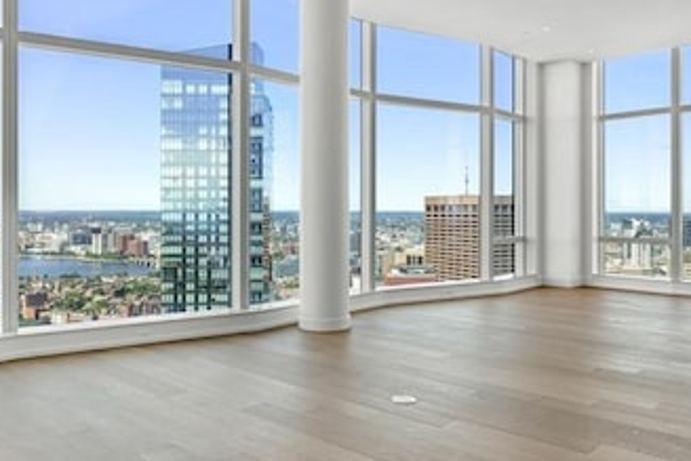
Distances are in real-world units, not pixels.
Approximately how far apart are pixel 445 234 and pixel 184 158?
4.11 m

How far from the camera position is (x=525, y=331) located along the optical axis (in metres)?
6.28

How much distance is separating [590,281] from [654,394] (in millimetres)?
6355

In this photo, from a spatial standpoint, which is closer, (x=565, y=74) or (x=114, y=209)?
(x=114, y=209)

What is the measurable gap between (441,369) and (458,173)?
4.61m

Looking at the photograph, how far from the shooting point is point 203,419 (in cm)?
352

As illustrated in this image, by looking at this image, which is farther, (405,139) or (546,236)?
(546,236)

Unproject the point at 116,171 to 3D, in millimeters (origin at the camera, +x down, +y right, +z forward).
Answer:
(-524, -2019, 5519)

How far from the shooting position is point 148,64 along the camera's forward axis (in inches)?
225

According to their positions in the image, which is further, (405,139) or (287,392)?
(405,139)

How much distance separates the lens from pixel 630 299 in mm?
8659

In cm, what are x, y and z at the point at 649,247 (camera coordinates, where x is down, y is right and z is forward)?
(24, 452, 970)

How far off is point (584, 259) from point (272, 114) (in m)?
5.99

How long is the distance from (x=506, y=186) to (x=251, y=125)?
15.7 feet

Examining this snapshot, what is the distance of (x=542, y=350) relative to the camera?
5420 millimetres

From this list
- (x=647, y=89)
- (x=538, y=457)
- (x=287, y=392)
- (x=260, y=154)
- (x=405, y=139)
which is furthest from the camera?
(x=647, y=89)

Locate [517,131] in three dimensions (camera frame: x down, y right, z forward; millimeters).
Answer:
(-1558, 2663, 10010)

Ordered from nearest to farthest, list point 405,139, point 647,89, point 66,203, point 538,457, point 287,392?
1. point 538,457
2. point 287,392
3. point 66,203
4. point 405,139
5. point 647,89

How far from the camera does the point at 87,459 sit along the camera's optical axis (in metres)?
2.93

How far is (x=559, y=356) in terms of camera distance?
518 cm

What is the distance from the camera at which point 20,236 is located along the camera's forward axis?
4948 millimetres

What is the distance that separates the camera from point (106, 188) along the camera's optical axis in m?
5.46

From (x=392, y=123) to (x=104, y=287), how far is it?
4115mm
